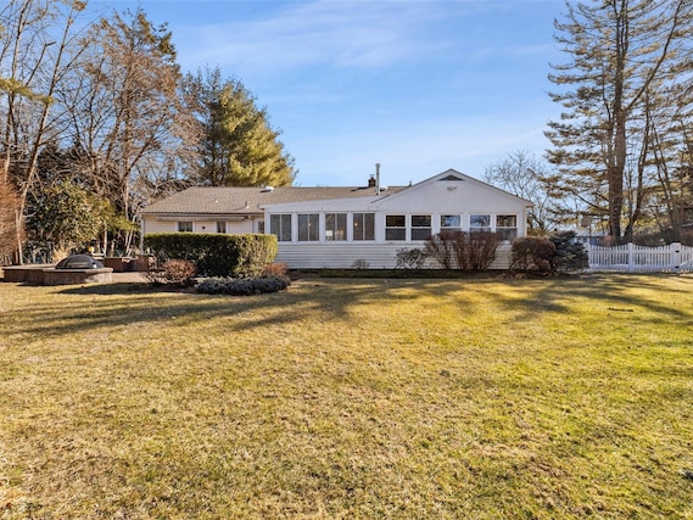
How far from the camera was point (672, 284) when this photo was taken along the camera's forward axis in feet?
36.1

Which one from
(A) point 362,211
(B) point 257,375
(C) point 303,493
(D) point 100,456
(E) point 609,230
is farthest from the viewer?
(E) point 609,230

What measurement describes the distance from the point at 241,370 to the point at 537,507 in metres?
3.07

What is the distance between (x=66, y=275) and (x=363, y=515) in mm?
12081

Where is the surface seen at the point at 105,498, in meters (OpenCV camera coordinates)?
(-1.35, 1.34, 2.18)

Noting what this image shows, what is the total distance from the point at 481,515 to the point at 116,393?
330cm

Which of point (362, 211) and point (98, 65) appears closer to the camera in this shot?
point (362, 211)

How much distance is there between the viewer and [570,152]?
948 inches

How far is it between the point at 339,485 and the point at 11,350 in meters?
4.95

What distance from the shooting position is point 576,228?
94.4 ft

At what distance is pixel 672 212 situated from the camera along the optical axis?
20683mm

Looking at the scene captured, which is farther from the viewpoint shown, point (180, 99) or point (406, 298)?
point (180, 99)

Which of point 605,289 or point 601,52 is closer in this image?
point 605,289

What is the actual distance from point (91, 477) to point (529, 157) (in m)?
30.5

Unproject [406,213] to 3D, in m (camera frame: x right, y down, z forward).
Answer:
(2.70, -2.08, 16.85)

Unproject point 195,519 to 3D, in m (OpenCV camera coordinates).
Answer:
(-0.78, 1.35, 2.01)

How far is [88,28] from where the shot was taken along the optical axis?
17.5 m

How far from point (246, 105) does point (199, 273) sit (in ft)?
77.8

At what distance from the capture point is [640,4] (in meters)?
20.1

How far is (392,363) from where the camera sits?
4.37 meters

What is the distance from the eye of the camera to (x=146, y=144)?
76.1 feet

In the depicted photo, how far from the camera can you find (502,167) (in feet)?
94.0

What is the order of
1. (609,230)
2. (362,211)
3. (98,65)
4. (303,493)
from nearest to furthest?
(303,493) < (362,211) < (98,65) < (609,230)
